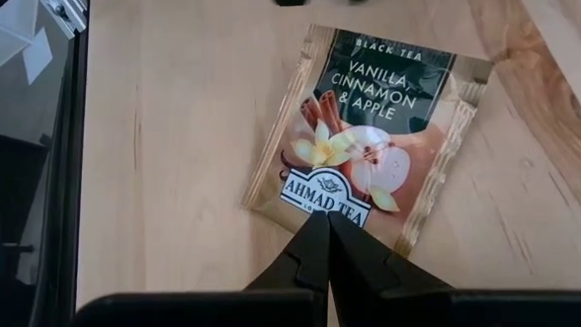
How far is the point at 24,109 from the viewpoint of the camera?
160mm

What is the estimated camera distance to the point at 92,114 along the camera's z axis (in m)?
0.137

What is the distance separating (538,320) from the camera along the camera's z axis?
3.5cm

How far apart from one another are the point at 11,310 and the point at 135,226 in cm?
7.5

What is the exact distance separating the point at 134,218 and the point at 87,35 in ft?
0.311

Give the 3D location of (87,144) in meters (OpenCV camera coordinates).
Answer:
(-0.084, -0.008, 0.134)

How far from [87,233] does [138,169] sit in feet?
0.110

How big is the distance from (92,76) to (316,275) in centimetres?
13.5

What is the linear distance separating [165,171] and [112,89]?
0.048 metres

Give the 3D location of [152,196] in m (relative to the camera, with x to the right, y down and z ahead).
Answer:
(-0.049, 0.012, 0.116)

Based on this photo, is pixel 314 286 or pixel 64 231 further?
pixel 64 231

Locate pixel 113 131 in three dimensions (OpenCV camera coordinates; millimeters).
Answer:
(-71, -13, 130)

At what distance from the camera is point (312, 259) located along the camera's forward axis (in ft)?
0.231

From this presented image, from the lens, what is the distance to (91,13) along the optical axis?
15.5 cm

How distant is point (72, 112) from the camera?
14.3cm

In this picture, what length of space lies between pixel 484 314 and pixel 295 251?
4.5 cm

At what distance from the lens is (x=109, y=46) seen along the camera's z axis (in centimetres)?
14.3

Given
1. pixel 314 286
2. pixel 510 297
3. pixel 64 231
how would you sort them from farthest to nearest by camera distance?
pixel 64 231
pixel 314 286
pixel 510 297

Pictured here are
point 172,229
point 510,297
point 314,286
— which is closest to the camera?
point 510,297

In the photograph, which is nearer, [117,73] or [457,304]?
[457,304]

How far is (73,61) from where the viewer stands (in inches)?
5.94

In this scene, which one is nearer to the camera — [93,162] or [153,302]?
[153,302]

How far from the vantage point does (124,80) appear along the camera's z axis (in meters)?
0.134
